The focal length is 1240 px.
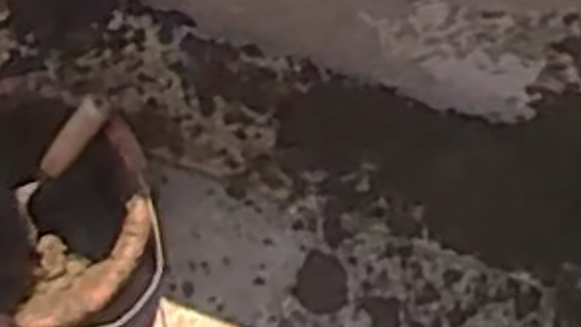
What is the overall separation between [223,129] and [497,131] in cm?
33.3

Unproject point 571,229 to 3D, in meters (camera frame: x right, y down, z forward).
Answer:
(0.335, 0.078, 1.497)

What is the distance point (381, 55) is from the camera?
1432 mm

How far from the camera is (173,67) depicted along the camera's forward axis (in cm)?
153.6

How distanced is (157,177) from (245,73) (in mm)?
170

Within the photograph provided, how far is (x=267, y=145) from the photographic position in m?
1.52

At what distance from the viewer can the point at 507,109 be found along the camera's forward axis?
4.830ft

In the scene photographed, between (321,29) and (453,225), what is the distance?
0.971ft

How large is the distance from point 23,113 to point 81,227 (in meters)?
0.18

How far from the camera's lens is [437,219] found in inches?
60.01

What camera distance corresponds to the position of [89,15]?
1.55m

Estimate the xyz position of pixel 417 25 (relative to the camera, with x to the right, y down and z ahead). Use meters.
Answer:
(0.136, -0.148, 1.325)

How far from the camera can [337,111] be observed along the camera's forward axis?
60.05 inches

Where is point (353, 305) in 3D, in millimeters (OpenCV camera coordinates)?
(76, 173, 1525)

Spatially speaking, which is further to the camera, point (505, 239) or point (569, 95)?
point (505, 239)

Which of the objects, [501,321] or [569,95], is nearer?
[569,95]

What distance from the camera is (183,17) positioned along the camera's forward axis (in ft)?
5.08

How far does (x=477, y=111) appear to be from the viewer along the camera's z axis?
150.7 cm

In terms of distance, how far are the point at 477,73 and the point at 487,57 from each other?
2.25 inches

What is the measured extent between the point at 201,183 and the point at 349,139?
190 mm
